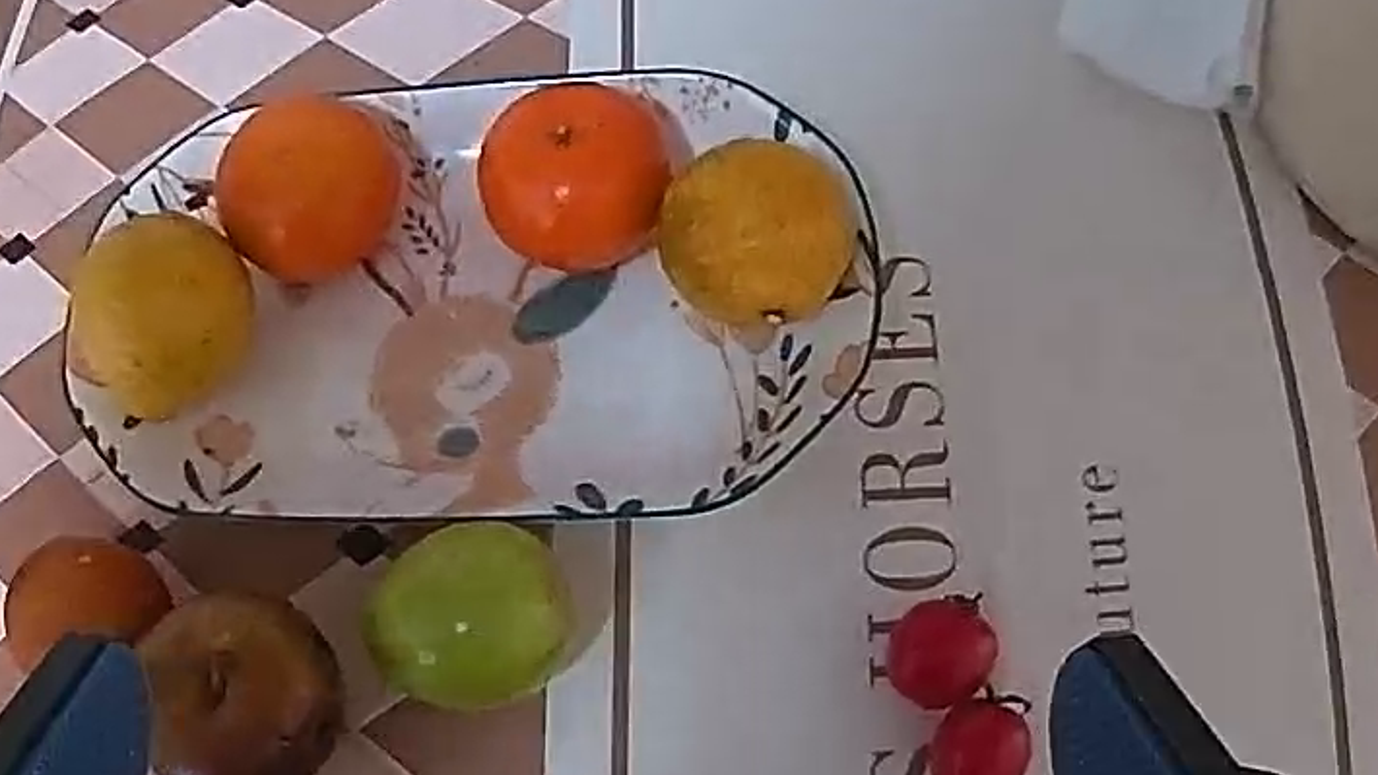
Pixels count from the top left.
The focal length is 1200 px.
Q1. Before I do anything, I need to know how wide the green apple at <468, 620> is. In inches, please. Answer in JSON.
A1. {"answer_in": 2.2}

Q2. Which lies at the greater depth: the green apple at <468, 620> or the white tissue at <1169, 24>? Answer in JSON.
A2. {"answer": "white tissue"}

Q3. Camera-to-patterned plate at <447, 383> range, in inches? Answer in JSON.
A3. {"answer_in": 15.3}

